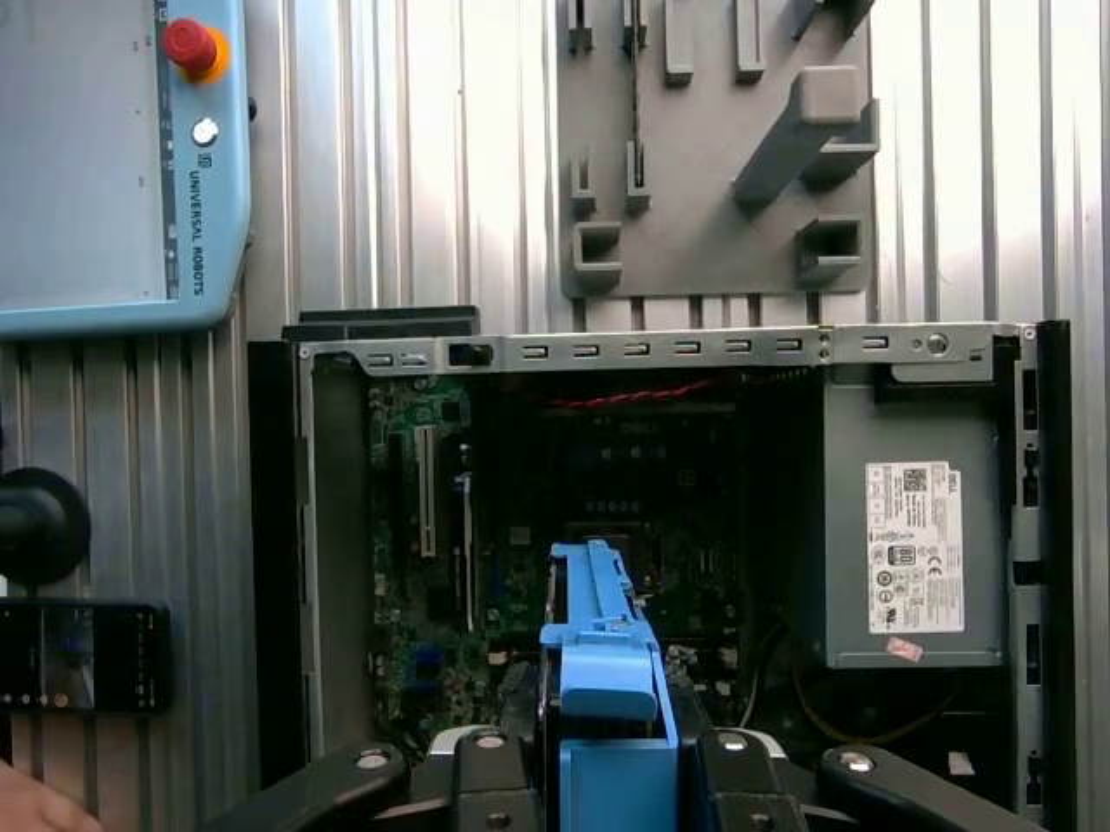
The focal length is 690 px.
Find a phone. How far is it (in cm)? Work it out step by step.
Pixel: (75, 657)
Edges: (84, 711), (86, 600)
Span in the image = sqrt((86 - 84)^2 + (711 - 600)^2) = 111 px
True span: about 7.8 cm
Depth = focal length * true span / span in the image = 690 * 7.8 / 111 = 48.5 cm
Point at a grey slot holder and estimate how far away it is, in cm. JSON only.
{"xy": [845, 155], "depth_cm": 42.1}
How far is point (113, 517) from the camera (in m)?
0.482
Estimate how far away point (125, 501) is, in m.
0.482
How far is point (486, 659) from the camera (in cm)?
45.4
